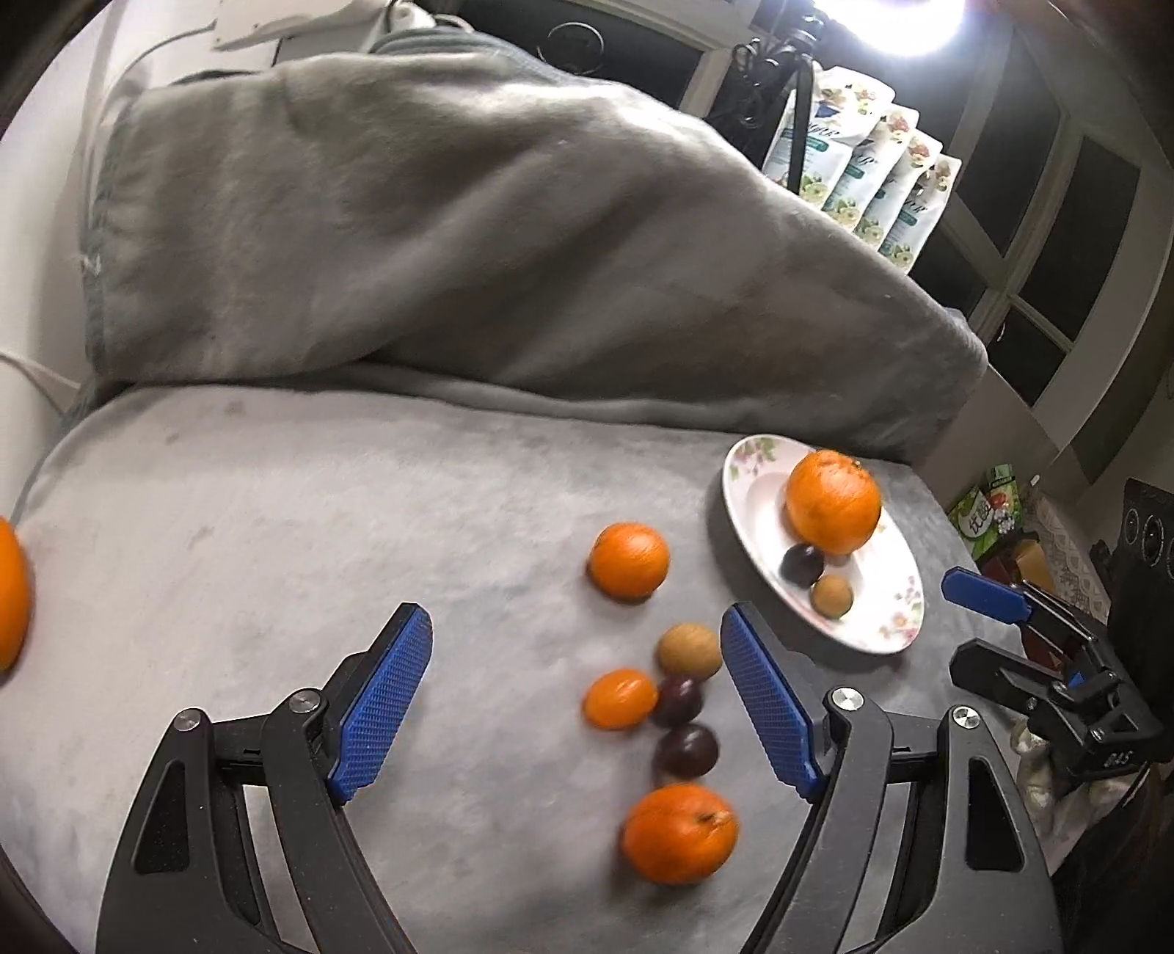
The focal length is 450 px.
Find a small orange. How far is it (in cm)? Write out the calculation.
Position in the image: (629, 555)
Edges: (594, 544), (664, 579)
Apparent span = sqrt((664 - 594)**2 + (579 - 544)**2) = 78 px
True span ~ 3.7 cm
Depth = focal length * true span / apparent span = 450 * 3.7 / 78 = 21.3 cm
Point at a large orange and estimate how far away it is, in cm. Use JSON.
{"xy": [833, 498], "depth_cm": 25.2}
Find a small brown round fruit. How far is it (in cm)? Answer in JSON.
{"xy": [833, 591], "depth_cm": 23.2}
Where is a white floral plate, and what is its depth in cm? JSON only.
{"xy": [882, 621], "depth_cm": 23.3}
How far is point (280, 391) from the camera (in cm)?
22.8
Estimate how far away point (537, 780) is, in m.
0.142
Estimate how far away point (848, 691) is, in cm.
7.3
